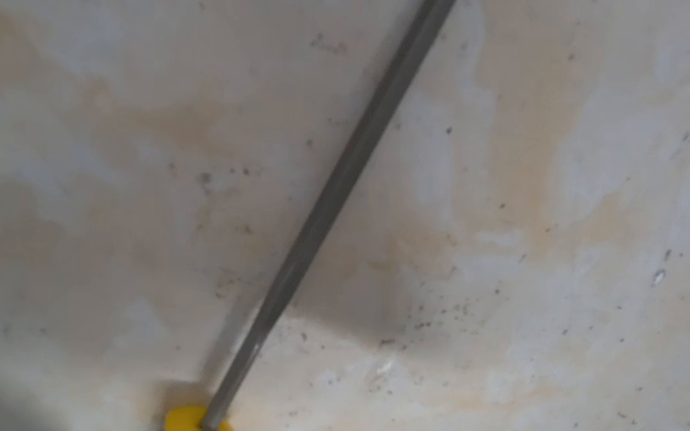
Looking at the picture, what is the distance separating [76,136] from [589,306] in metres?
0.13

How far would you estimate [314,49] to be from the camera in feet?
0.25

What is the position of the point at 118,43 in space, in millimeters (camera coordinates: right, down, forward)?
(-33, -23, 63)

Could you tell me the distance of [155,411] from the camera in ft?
0.29

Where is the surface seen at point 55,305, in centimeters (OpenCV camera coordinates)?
(-5.2, 1.5, 7.2)

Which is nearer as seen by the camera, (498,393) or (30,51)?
(30,51)

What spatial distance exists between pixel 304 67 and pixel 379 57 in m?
0.01

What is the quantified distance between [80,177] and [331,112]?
44mm

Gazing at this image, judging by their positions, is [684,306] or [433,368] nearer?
[433,368]

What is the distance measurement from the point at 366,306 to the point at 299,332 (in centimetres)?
1.6

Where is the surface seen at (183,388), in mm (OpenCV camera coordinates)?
(-35, 35, 90)

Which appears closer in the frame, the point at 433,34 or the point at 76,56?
the point at 76,56

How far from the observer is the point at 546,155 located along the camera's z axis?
4.13 inches

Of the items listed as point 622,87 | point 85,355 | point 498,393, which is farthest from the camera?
point 498,393

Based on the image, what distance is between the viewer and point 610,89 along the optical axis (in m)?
0.10

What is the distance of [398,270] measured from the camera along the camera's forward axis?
10.1cm

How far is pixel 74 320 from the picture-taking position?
75mm

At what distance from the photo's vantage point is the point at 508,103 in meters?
0.10

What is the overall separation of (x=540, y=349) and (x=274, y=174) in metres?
0.09

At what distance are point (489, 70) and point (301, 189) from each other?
1.59 inches

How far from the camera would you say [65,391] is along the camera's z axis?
7.9cm

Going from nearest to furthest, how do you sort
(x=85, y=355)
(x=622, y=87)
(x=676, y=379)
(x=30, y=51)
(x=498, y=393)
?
(x=30, y=51)
(x=85, y=355)
(x=622, y=87)
(x=498, y=393)
(x=676, y=379)

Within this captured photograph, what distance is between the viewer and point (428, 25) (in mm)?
81
